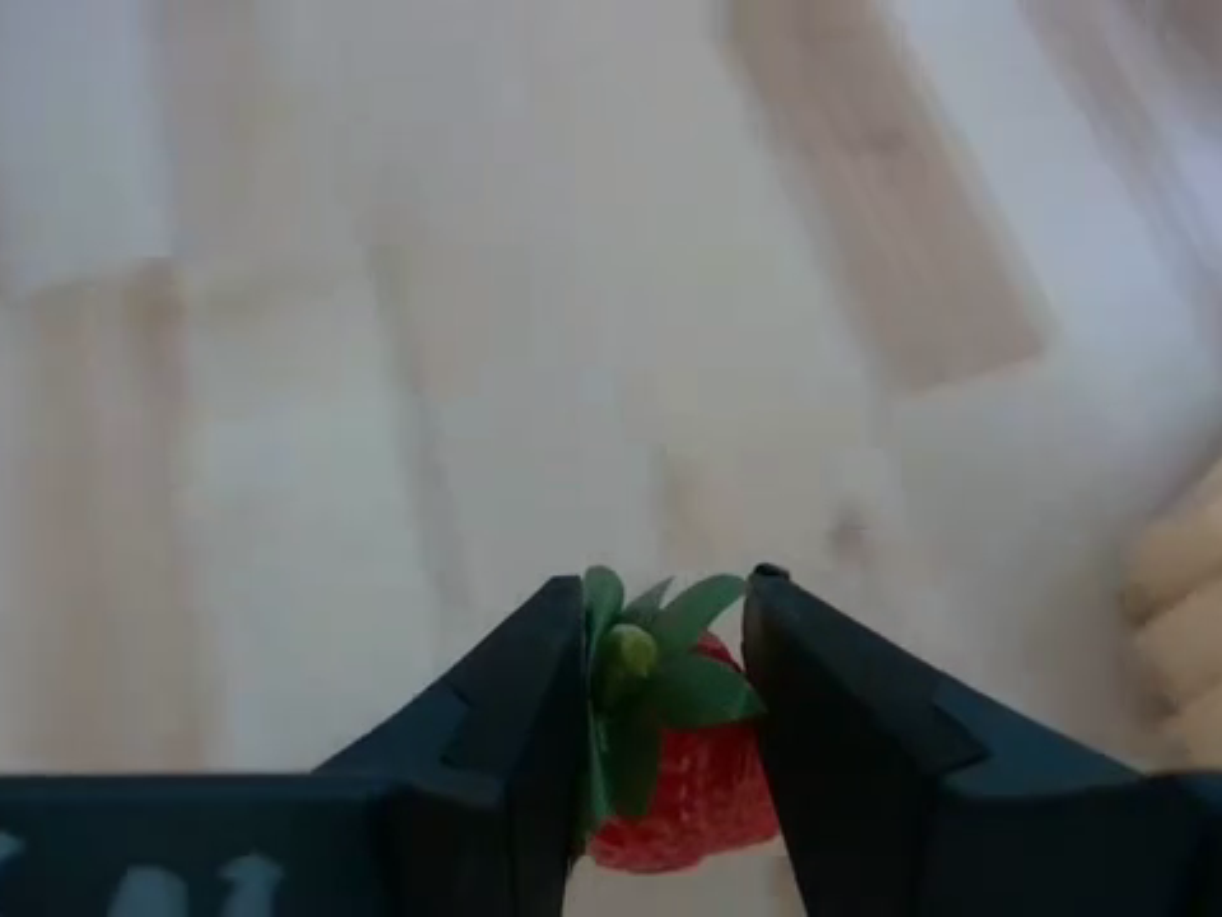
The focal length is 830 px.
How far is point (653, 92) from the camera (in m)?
0.19
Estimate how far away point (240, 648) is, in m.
0.15
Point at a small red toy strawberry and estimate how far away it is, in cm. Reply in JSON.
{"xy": [681, 806], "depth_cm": 9.8}
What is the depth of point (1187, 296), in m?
0.17
